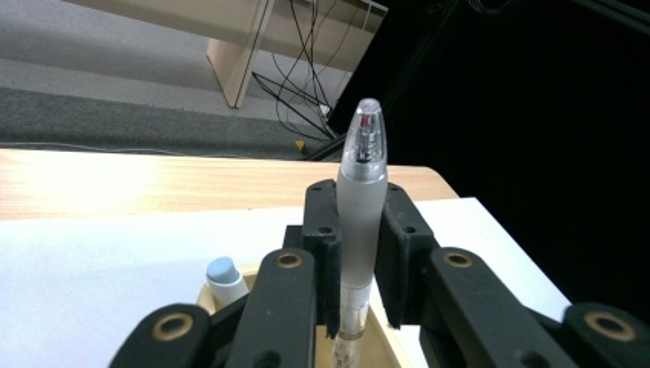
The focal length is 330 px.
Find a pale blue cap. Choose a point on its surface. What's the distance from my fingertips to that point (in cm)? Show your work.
Where the fingertips would meet: pixel (353, 206), depth ≈ 11.4 cm
Pale blue cap: pixel (224, 278), depth ≈ 12.9 cm
Ahead = object depth - fingertip depth = 12.9 - 11.4 = 1.5 cm
Right of the fingertips ≈ -4.8 cm
Down from the fingertips ≈ 2.9 cm
Straight-line distance = sqrt(ahead^2 + right^2 + down^2) = sqrt(1.5^2 + (-4.8)^2 + 2.9^2) = 5.8 cm
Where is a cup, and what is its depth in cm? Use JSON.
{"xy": [384, 345], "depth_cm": 15.5}
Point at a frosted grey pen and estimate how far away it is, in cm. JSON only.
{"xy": [359, 203], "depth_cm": 8.7}
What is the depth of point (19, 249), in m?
0.220
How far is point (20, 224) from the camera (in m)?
0.232
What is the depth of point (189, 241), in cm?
27.8
